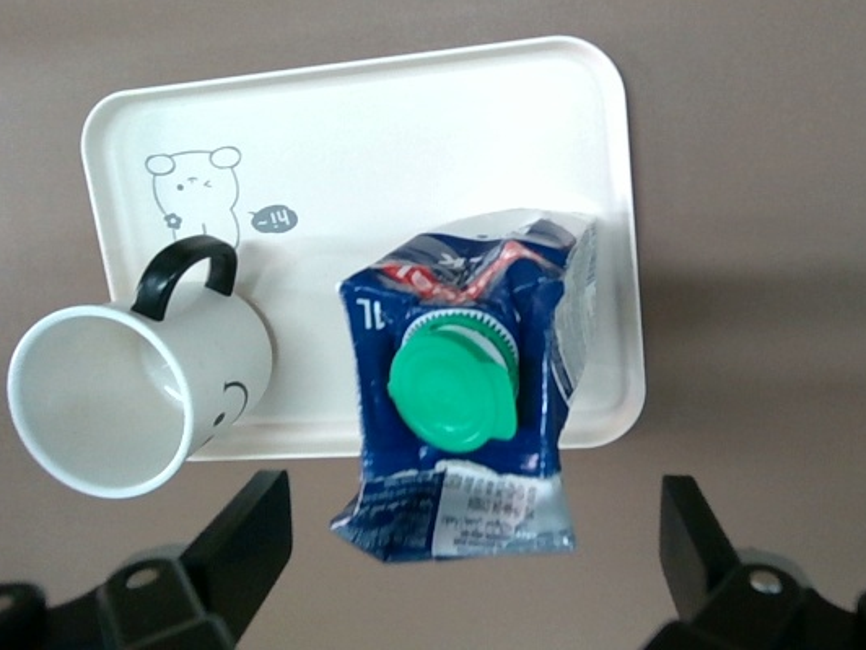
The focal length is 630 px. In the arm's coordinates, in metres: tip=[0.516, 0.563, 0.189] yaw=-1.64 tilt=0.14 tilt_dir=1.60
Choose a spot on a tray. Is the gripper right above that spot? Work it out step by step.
Tray: at (314, 168)
Spot straight below the gripper: (482, 491)
Offset right in the picture ~ -0.130 m
Offset up in the picture ~ 0.088 m
Picture right, in the arm's axes = (cos(yaw), sin(yaw)) = (cos(-1.64), sin(-1.64)) = (-0.069, -0.998)
Picture up, in the arm's axes = (-sin(yaw), cos(yaw)) = (0.998, -0.069)
Move = offset right * picture right + offset up * picture up = -0.130 * (-0.069, -0.998) + 0.088 * (0.998, -0.069) = (0.097, 0.124) m
Target = tip + move = (0.516, 0.563) + (0.097, 0.124) = (0.613, 0.687) m
Length of the move = sqrt(0.097**2 + 0.124**2) = 0.157 m
Lined up (within 0.02 m)? 0.157 >= 0.02, so no
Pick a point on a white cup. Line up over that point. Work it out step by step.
White cup: at (122, 390)
Spot straight below the gripper: (482, 491)
Offset right in the picture ~ -0.237 m
Offset up in the picture ~ -0.034 m, ignoring height (the point only appears above the landing spot because of the viewpoint)
Picture right, in the arm's axes = (cos(yaw), sin(yaw)) = (cos(-1.64), sin(-1.64)) = (-0.069, -0.998)
Picture up, in the arm's axes = (-sin(yaw), cos(yaw)) = (0.998, -0.069)
Move = offset right * picture right + offset up * picture up = -0.237 * (-0.069, -0.998) + (-0.034) * (0.998, -0.069) = (-0.018, 0.239) m
Target = tip + move = (0.516, 0.563) + (-0.018, 0.239) = (0.498, 0.802) m
Length of the move = sqrt((-0.018)**2 + 0.239**2) = 0.240 m
Lined up before moving (within 0.02 m)? 0.240 >= 0.02, so no
